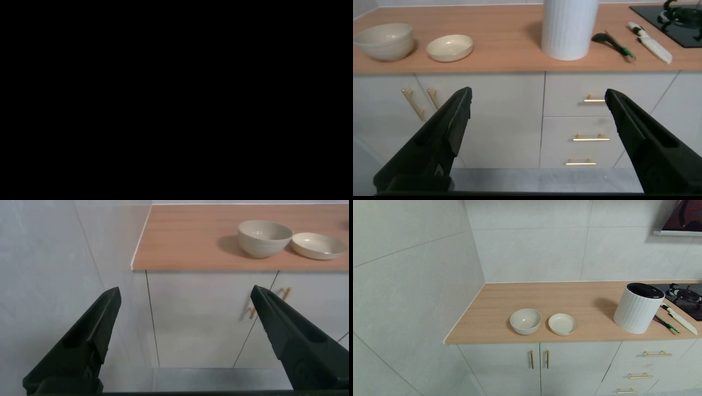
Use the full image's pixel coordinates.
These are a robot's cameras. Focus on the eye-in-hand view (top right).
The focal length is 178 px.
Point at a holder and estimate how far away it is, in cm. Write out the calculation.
Position in the image: (569, 28)
Endpoints: (542, 28), (592, 30)
Size in the image = √((592 − 542)² + (30 − 28)²) = 50 px
Actual size ≈ 13.8 cm
Distance from the camera = focal length × actual size ÷ size in the image = 178 × 13.8 ÷ 50 = 49.1 cm
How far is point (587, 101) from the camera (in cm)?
60.0
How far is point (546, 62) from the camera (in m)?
0.511
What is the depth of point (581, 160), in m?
0.939
